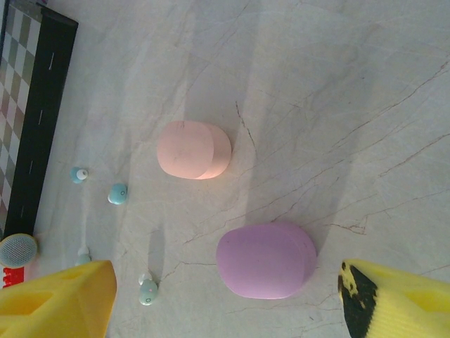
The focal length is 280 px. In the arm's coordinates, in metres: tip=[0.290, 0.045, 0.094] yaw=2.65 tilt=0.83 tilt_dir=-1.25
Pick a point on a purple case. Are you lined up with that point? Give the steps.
Purple case: at (266, 260)
Spot straight below the gripper: (304, 243)
Gap right in the image: about -0.020 m
Gap up in the image: about -0.010 m
Image right, in the arm's axes = (cos(yaw), sin(yaw)) = (cos(2.65), sin(2.65)) = (-0.882, 0.472)
Image up, in the arm's axes = (-sin(yaw), cos(yaw)) = (-0.472, -0.882)
Move = gap right * image right + gap up * image up = -0.020 * (-0.882, 0.472) + (-0.010) * (-0.472, -0.882) = (0.022, -0.001) m
New position = tip + move = (0.290, 0.045) + (0.022, -0.001) = (0.312, 0.044) m
Distance to move = sqrt(0.022^2 + (-0.001)^2) = 0.022 m
Lined up (within 0.02 m)? 0.022 >= 0.02, so no
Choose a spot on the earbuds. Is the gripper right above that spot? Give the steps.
Earbuds: at (117, 193)
Spot straight below the gripper: (304, 243)
Gap right in the image: about -0.195 m
Gap up in the image: about 0.026 m
Image right, in the arm's axes = (cos(yaw), sin(yaw)) = (cos(2.65), sin(2.65)) = (-0.882, 0.472)
Image up, in the arm's axes = (-sin(yaw), cos(yaw)) = (-0.472, -0.882)
Move = gap right * image right + gap up * image up = -0.195 * (-0.882, 0.472) + 0.026 * (-0.472, -0.882) = (0.160, -0.115) m
New position = tip + move = (0.290, 0.045) + (0.160, -0.115) = (0.450, -0.070) m
Distance to move = sqrt(0.160^2 + (-0.115)^2) = 0.197 m
Lined up (within 0.02 m)? 0.197 >= 0.02, so no
